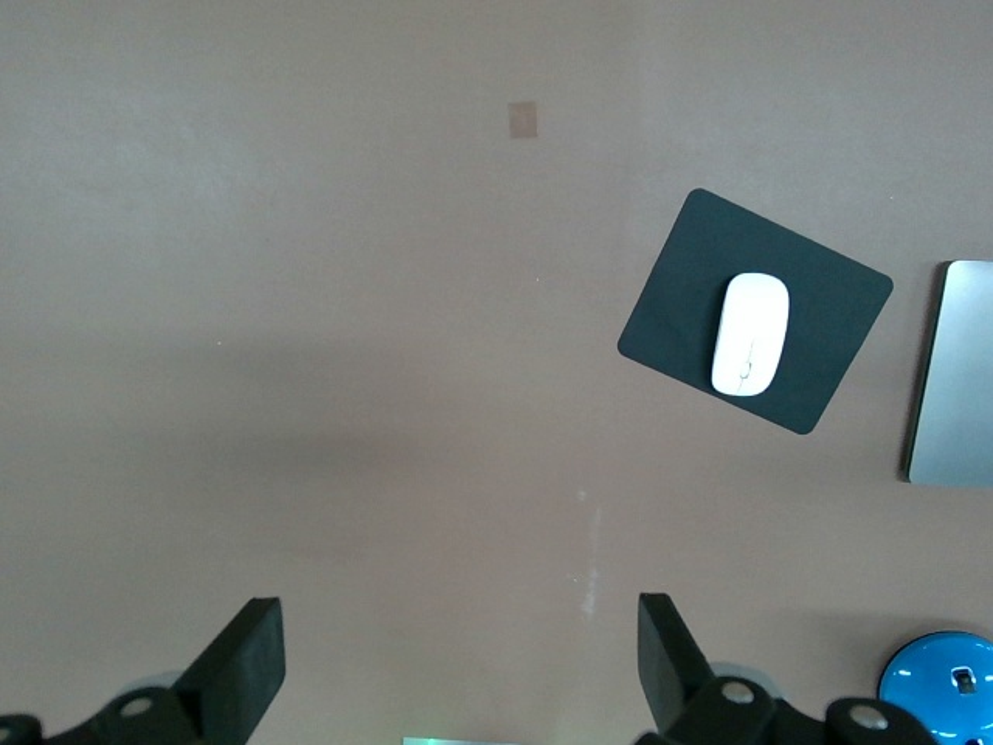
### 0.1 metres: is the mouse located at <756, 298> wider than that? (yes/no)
No

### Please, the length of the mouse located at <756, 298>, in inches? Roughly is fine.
4 inches

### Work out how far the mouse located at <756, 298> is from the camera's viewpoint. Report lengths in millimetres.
525 millimetres

